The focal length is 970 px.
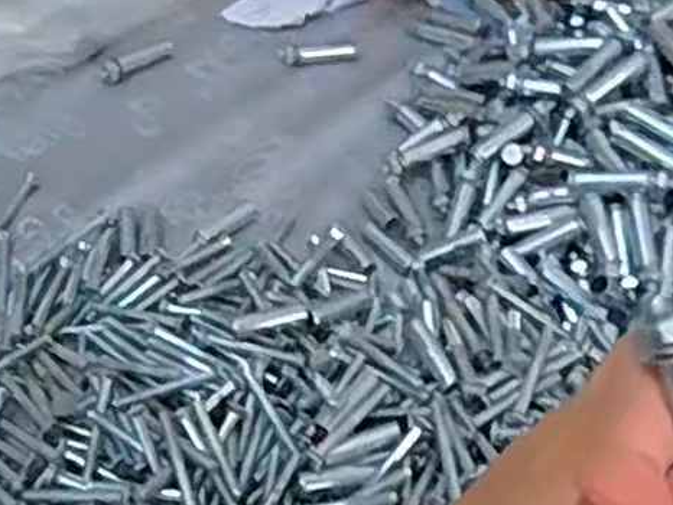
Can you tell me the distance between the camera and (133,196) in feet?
1.904

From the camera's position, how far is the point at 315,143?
2.063ft

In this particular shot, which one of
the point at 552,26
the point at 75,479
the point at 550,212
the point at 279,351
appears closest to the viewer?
the point at 75,479

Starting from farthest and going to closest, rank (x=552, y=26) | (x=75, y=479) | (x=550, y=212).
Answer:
(x=552, y=26) > (x=550, y=212) > (x=75, y=479)

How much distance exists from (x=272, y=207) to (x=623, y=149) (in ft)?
0.669

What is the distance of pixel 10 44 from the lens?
635mm

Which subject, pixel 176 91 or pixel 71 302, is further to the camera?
pixel 176 91

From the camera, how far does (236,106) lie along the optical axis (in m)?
0.650

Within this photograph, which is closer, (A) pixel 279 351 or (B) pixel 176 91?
(A) pixel 279 351

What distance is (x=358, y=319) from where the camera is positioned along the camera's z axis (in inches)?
20.24

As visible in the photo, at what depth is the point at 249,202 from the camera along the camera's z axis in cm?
58.6

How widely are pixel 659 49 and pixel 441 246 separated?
0.560 ft

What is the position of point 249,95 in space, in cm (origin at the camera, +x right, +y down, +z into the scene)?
(-6.0, -10.4, 65.7)

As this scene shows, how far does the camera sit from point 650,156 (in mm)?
566

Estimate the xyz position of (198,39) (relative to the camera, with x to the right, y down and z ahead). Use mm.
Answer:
(-98, -148, 687)

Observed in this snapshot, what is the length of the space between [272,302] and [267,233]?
0.261ft

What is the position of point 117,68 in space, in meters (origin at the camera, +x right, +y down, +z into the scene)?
(-0.149, -0.124, 0.657)

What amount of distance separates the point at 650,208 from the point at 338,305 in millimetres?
179

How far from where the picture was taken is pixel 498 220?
0.565m

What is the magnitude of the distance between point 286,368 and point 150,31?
30.8cm

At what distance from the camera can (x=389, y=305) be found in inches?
20.85

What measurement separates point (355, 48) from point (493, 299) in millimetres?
250

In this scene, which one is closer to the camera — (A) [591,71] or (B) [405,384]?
(B) [405,384]
